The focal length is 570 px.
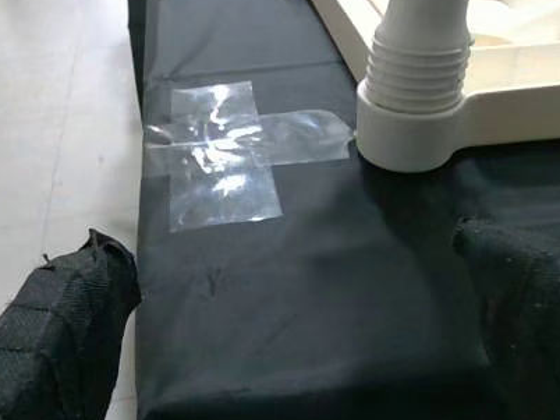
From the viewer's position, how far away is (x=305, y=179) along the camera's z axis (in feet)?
1.018

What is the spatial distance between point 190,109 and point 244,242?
5.47 inches

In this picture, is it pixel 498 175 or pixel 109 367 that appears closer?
pixel 109 367

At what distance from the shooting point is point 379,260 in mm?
261

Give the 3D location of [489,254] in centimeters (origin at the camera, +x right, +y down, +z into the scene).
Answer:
(3.5, 0.7, 9.5)

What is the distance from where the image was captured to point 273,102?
0.380m

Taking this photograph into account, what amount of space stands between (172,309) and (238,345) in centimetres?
3.5

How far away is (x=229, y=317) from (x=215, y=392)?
0.120ft

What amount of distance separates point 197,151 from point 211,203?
0.052m

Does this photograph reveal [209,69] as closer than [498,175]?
No

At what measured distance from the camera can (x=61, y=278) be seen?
0.265 ft

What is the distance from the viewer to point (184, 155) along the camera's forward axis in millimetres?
332

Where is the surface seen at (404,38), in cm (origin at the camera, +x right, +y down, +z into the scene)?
(5.8, -8.0, 26.5)

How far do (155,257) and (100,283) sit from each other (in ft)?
0.592

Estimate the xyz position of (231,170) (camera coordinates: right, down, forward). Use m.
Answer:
(-0.027, -0.022, 0.318)

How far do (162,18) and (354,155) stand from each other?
276 mm

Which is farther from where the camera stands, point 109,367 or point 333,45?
point 333,45

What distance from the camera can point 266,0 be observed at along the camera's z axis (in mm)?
537

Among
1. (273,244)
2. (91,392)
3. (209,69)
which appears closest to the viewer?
(91,392)

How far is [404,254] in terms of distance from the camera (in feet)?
0.866

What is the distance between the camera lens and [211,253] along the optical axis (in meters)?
0.265

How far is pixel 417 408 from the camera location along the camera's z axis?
207 millimetres

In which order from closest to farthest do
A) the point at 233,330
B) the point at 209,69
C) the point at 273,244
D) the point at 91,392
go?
the point at 91,392 → the point at 233,330 → the point at 273,244 → the point at 209,69
